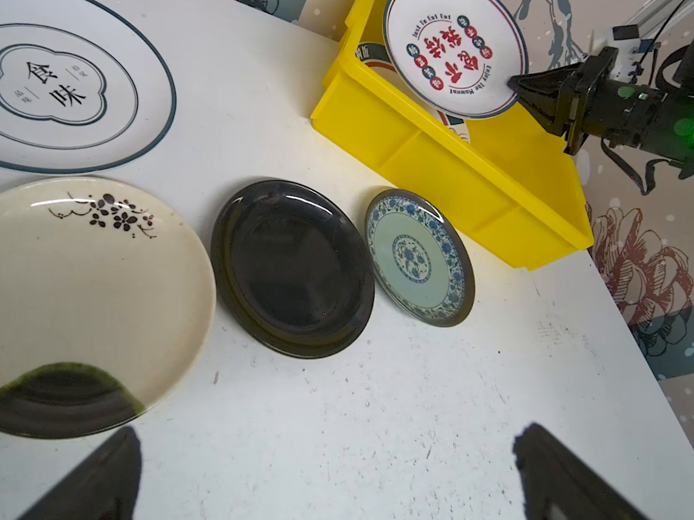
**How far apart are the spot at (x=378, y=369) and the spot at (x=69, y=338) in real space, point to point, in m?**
0.231 meters

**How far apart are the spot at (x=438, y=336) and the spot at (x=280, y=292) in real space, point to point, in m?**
0.179 meters

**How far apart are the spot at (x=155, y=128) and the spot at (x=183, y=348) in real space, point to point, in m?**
0.175 meters

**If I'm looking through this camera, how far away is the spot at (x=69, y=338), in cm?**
22.5 centimeters

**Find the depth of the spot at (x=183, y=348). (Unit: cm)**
25.6 centimeters

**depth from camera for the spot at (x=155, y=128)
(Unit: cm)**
30.9 centimeters

